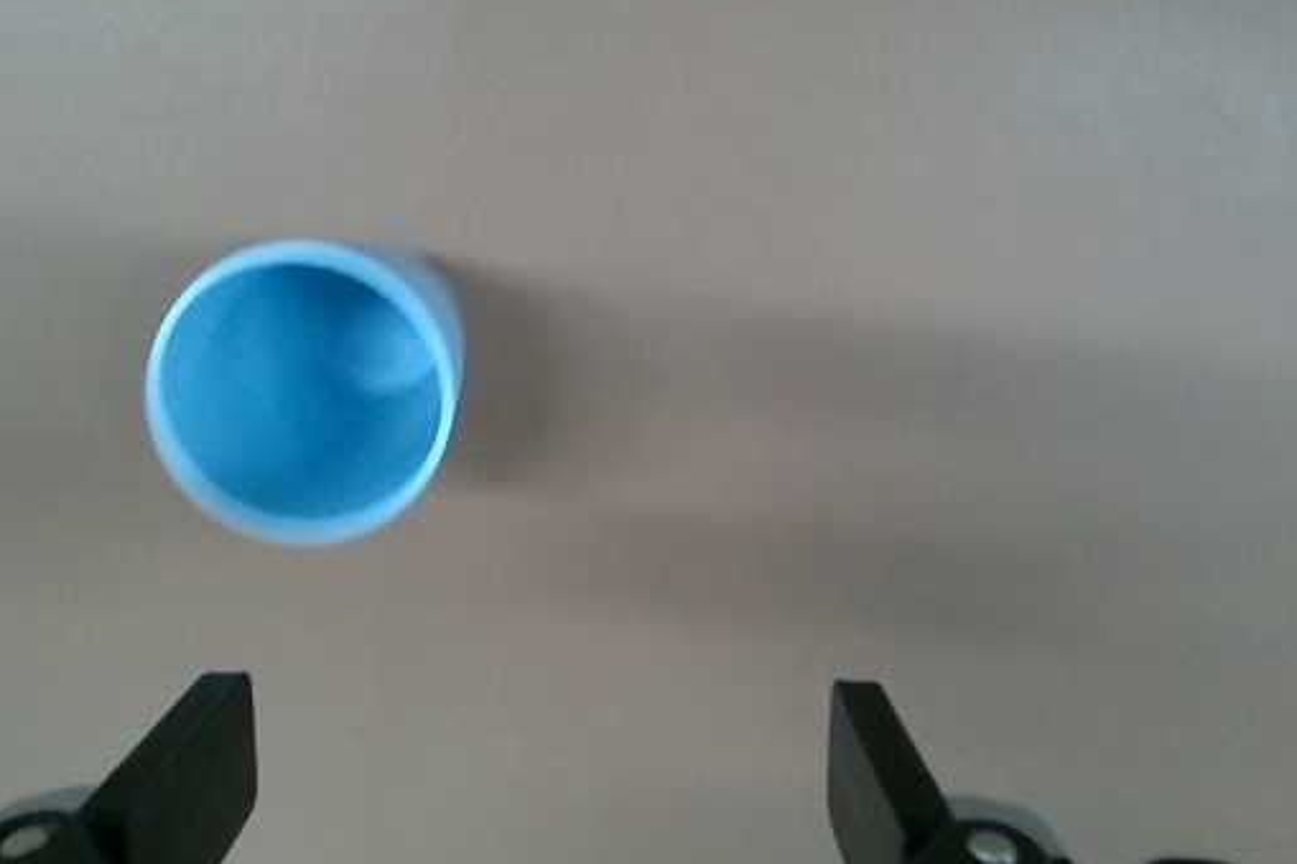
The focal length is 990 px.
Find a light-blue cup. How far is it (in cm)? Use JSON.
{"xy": [307, 363], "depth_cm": 34.5}
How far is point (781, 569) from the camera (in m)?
0.384
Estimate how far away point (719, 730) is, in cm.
39.7
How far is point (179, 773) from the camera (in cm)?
12.4
